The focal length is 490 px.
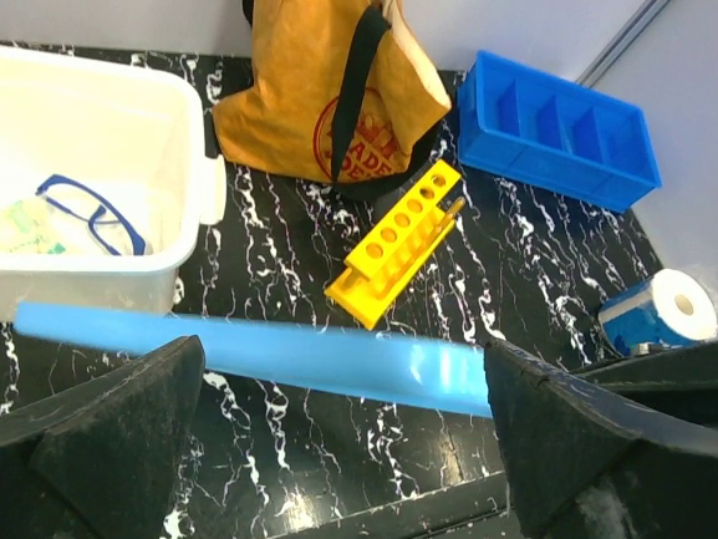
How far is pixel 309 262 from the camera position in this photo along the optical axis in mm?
654

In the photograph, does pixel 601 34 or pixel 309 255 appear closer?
pixel 309 255

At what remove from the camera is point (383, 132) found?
0.630m

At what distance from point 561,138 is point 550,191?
9.2 centimetres

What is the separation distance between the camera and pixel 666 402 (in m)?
0.266

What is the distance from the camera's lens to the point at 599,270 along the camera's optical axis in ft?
2.672

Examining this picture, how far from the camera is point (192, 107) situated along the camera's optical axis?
488 millimetres

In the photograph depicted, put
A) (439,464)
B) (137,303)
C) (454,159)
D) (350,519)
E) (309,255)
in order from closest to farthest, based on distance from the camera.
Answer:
(137,303) < (350,519) < (439,464) < (309,255) < (454,159)

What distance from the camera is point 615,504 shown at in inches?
3.02

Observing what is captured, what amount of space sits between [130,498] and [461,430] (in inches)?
22.11

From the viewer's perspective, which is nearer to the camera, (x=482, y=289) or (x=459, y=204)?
(x=459, y=204)

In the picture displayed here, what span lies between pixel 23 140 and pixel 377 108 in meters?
0.409

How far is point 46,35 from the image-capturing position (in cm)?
68.1

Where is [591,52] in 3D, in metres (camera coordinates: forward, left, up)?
(1.012, -0.478, 0.445)

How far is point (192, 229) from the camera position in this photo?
42.7 centimetres

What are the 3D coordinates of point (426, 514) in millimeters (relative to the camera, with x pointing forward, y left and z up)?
(549, -77, -282)

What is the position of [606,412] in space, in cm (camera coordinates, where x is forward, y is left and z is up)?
(8.7, -4.5, -2.6)

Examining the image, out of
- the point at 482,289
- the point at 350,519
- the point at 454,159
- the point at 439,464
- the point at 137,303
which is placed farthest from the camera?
the point at 454,159

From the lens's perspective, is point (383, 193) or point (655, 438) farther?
point (383, 193)

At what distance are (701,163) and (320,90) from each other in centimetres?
70.3

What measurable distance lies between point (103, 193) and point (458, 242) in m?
0.495

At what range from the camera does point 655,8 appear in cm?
91.0
